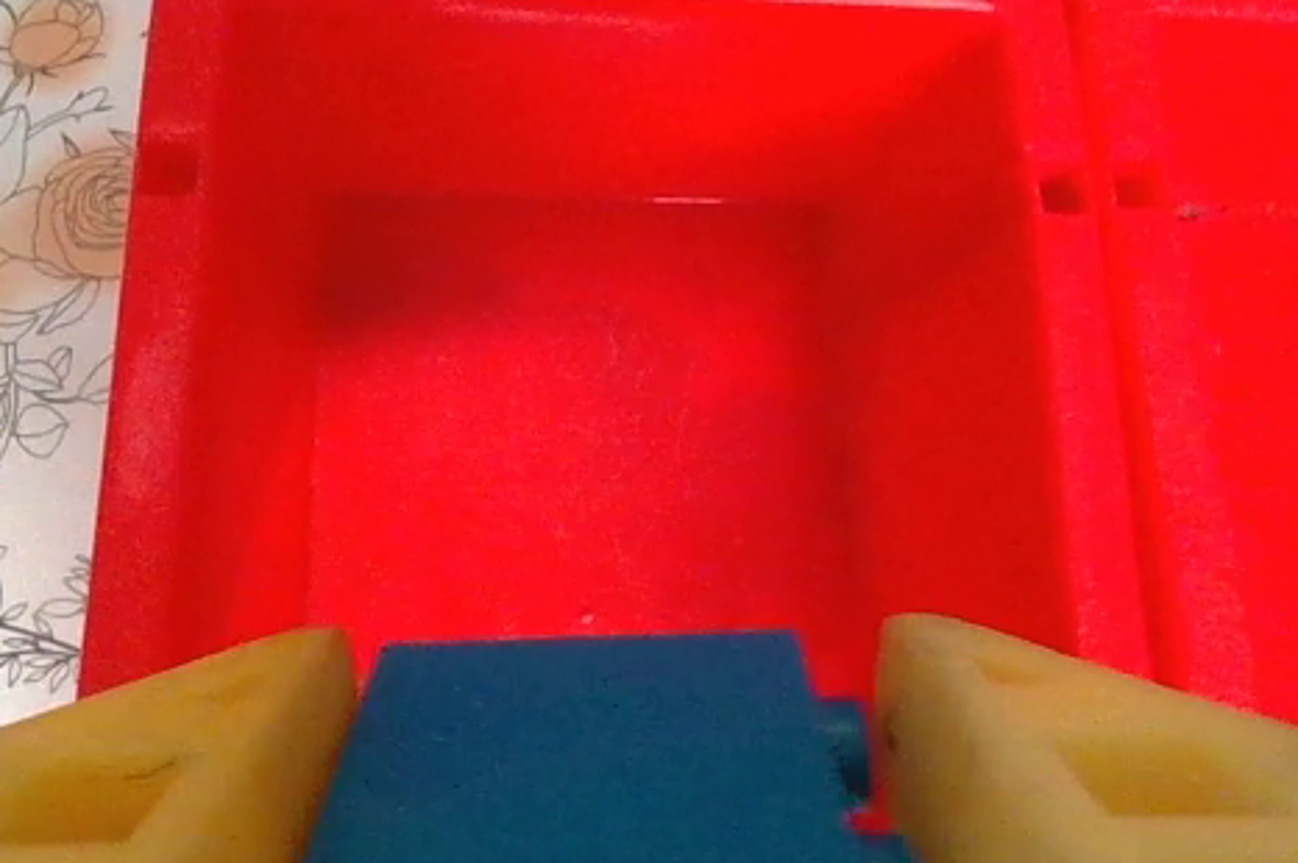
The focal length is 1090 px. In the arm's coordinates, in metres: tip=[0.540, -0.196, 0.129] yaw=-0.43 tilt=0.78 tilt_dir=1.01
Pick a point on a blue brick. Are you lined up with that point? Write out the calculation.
Blue brick: pixel (603, 780)
Going straight down, the gripper lands at: (617, 676)
Offset right in the image ≈ -0.003 m
Offset up in the image ≈ -0.007 m
Image right, in the arm's axes = (cos(yaw), sin(yaw)) = (cos(-0.43), sin(-0.43)) = (0.909, -0.417)
Image up, in the arm's axes = (-sin(yaw), cos(yaw)) = (0.417, 0.909)
Move = offset right × image right + offset up × image up = -0.003 × (0.909, -0.417) + (-0.007) × (0.417, 0.909) = (-0.006, -0.005) m
Goal = tip + move = (0.540, -0.196) + (-0.006, -0.005) = (0.534, -0.201) m
Distance to move = √((-0.006)² + (-0.005)²) = 0.008 m
Lined up (within 0.02 m)? 0.008 < 0.02, so yes
